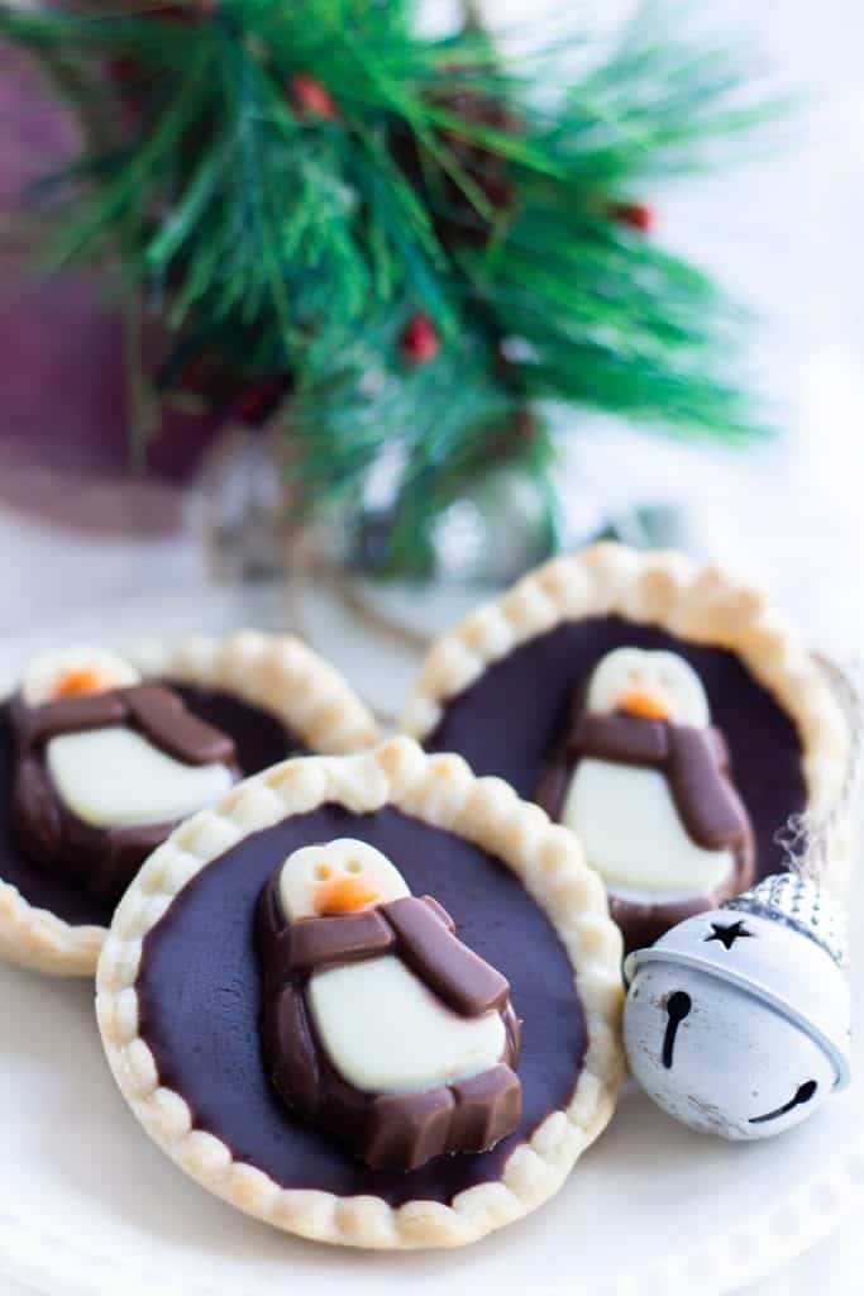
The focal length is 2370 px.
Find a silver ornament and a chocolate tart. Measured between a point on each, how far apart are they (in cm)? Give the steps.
Silver ornament: pixel (744, 1011), depth: about 32.7 cm
Chocolate tart: pixel (222, 994), depth: about 34.1 cm
Difference in the image plane: about 7.3 cm
Depth difference = 34.1 - 32.7 = 1.4 cm
Straight-line distance = sqrt(difference in the image plane^2 + depth difference^2) = sqrt(7.3^2 + 1.4^2) = 7.4 cm
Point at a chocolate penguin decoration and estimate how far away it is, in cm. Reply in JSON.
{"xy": [382, 1011], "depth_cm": 32.9}
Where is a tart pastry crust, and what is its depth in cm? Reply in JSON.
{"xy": [434, 808], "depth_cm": 36.4}
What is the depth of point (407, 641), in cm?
47.4
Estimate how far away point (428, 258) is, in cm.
45.7
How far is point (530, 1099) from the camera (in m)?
0.336
